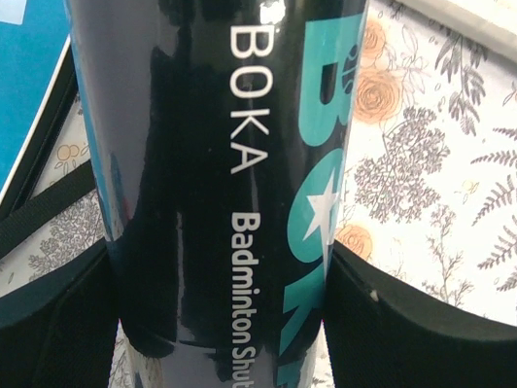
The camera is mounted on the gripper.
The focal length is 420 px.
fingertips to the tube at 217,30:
9 cm
